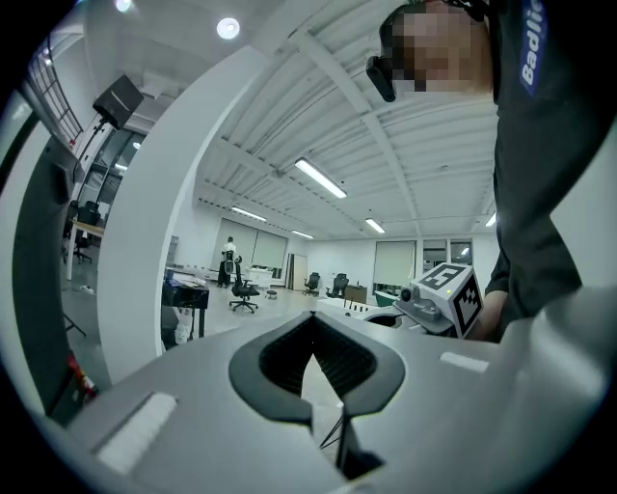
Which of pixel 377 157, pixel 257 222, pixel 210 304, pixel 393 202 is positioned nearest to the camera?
pixel 377 157

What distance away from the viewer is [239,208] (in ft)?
13.790

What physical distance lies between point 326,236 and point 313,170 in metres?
3.475

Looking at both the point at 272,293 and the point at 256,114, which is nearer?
the point at 256,114

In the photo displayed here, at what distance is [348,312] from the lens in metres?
2.254

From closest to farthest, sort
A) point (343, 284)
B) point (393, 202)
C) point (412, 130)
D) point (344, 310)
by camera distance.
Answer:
point (412, 130) → point (344, 310) → point (393, 202) → point (343, 284)

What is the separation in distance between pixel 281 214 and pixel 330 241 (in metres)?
2.188

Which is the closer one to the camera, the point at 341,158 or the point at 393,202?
the point at 341,158

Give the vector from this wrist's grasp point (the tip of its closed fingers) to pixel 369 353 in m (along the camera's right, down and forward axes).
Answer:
(0.020, -0.001, -0.055)

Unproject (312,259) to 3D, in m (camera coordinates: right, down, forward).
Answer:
(0.110, 0.726, 5.846)

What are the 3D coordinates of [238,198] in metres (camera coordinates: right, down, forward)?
(-2.099, -1.261, 3.926)

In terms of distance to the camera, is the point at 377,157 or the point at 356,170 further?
the point at 356,170

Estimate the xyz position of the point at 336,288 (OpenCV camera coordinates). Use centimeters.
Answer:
(82.0, 146.4, 427.7)

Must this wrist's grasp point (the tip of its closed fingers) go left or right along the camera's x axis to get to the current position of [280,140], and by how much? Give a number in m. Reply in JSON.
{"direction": "left", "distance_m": 0.460}

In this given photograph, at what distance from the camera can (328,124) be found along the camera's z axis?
1.561m

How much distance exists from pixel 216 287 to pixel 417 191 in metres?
6.041

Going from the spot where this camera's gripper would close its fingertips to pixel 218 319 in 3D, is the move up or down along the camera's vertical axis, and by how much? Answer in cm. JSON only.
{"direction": "down", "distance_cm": 131.2}

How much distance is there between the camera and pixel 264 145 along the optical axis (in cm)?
200.3

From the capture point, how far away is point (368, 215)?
4.032 meters

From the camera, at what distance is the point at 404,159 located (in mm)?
1826

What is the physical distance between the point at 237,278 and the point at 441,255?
596.9cm

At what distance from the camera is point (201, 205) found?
171.58 inches

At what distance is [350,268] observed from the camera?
519.3cm

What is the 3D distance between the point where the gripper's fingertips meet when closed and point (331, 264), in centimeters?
550.7

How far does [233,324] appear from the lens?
6.872 ft

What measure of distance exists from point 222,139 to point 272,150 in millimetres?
864

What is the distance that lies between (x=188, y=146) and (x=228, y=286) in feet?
16.610
